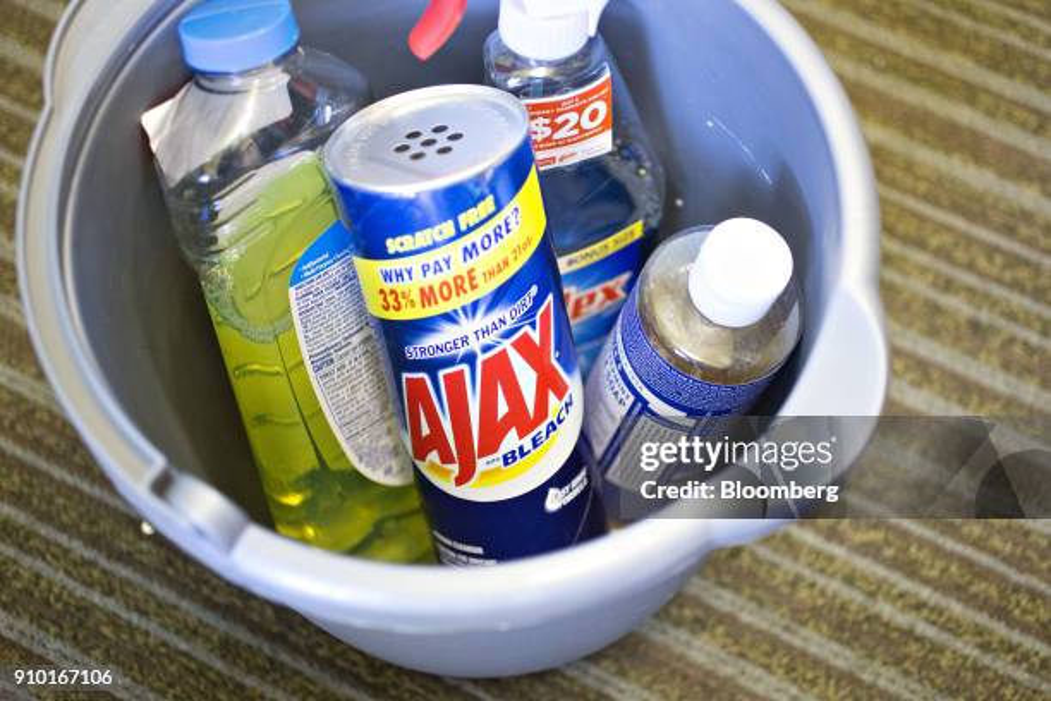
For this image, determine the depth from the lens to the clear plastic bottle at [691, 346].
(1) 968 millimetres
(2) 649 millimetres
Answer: (2) 649 millimetres
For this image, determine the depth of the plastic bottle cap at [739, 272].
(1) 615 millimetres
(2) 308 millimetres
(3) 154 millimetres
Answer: (1) 615 millimetres
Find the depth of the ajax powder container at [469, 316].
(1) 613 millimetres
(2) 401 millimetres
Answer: (1) 613 millimetres
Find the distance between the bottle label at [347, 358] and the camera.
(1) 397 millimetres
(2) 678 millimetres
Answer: (2) 678 millimetres
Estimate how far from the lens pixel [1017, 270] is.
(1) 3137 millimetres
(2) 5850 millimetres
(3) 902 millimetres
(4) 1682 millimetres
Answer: (3) 902 millimetres
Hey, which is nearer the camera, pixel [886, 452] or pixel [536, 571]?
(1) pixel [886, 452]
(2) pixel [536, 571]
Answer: (2) pixel [536, 571]
